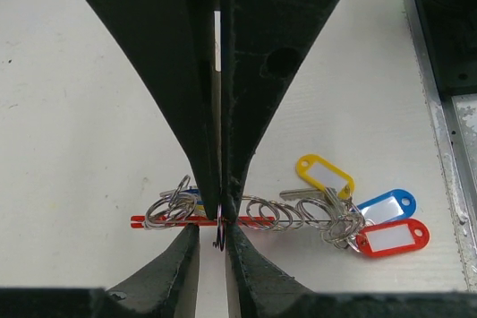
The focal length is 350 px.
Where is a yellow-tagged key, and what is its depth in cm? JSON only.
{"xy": [315, 170], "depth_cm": 27.6}
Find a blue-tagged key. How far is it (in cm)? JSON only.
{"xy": [395, 204], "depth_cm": 25.0}
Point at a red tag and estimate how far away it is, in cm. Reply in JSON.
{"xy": [388, 238], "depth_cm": 23.9}
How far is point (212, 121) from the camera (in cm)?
10.1
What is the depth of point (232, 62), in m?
0.078
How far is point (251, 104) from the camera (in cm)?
8.9
